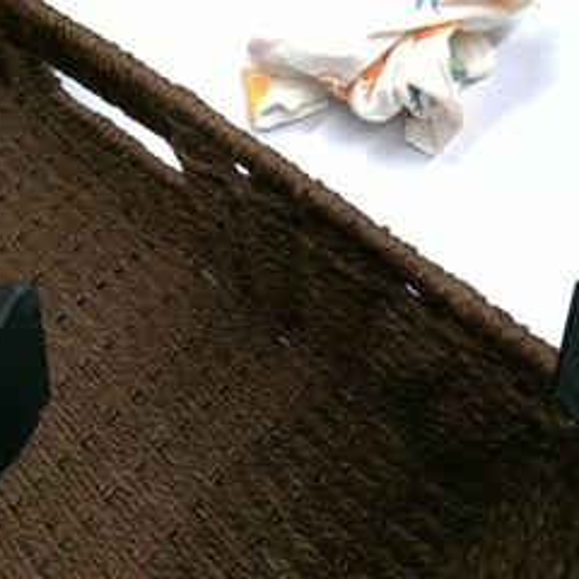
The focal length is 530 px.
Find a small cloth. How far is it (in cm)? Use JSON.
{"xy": [389, 56], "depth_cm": 23.7}
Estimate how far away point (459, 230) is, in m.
0.25
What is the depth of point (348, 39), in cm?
23.7
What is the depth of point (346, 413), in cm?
21.7
